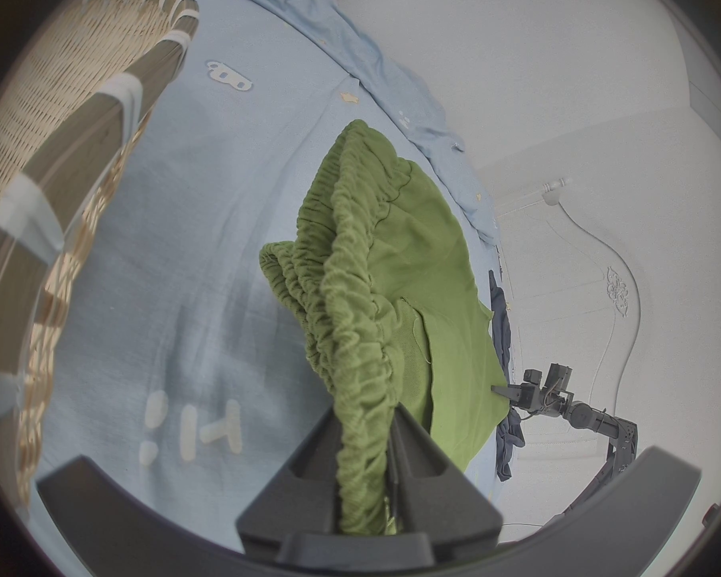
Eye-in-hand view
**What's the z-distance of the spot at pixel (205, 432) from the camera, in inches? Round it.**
3in.

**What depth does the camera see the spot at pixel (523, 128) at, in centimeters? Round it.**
98cm.

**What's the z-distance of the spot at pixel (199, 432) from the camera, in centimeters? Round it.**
7cm.

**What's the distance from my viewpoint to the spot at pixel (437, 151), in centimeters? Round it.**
43cm.

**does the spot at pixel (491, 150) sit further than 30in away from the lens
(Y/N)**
Y.

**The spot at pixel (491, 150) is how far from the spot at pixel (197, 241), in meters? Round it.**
1.85m.

